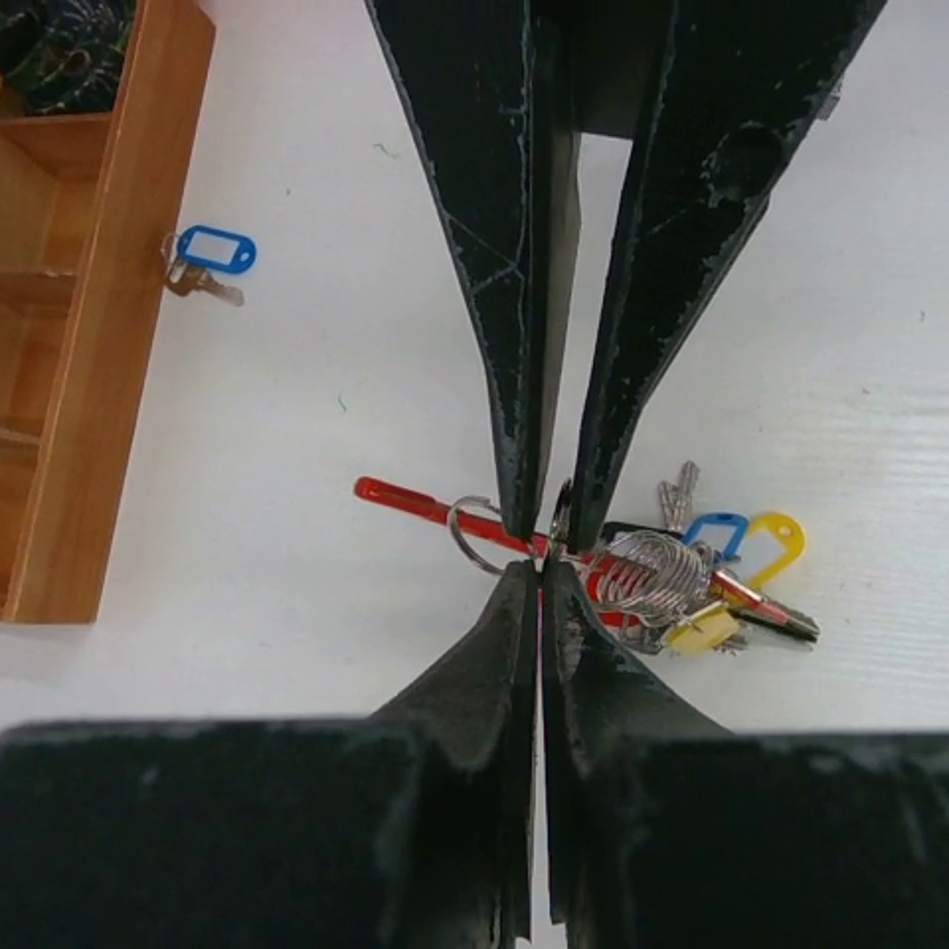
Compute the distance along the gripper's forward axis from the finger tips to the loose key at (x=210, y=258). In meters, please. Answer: Roughly 0.272 m.
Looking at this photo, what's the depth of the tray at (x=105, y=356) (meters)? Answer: Roughly 0.384 m.
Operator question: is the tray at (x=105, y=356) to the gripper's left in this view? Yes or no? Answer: Yes.
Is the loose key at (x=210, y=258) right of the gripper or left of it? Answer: Left.
